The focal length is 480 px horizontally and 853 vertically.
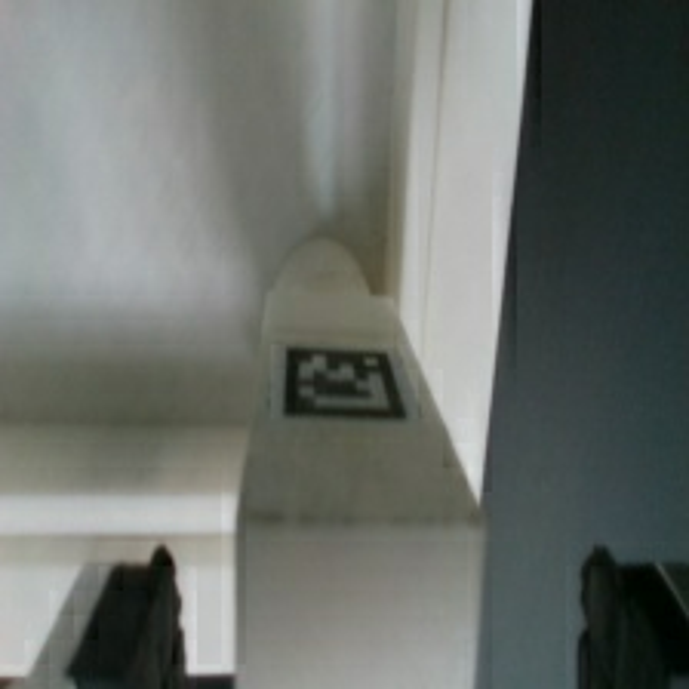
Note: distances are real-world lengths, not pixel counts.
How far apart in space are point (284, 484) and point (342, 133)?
0.302ft

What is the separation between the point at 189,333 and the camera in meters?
0.148

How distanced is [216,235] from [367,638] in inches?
3.99

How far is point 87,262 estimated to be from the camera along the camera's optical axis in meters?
0.142

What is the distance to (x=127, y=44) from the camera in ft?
0.435

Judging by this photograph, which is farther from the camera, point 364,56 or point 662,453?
point 662,453

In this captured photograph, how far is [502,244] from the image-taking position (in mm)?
125

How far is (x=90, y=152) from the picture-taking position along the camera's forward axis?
136 mm

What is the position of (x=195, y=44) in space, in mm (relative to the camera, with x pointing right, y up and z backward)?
(-42, 46, -134)

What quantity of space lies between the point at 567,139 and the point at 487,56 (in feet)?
0.166

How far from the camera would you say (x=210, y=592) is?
132 millimetres

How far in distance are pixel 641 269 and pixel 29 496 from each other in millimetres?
187

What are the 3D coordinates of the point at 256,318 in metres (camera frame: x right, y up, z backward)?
(-0.029, 0.004, -0.150)

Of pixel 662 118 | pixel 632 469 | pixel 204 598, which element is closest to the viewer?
pixel 204 598

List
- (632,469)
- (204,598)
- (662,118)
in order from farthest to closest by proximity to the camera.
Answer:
(632,469) > (662,118) > (204,598)

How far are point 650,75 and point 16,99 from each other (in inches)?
7.30

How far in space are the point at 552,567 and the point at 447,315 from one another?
0.090 metres

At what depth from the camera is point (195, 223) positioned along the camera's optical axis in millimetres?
143

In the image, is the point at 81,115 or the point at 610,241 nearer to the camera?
the point at 81,115

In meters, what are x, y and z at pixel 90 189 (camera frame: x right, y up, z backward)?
(-0.073, 0.024, -0.138)

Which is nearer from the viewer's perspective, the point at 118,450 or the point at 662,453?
the point at 118,450

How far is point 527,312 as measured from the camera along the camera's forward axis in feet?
0.531

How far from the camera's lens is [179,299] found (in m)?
0.146
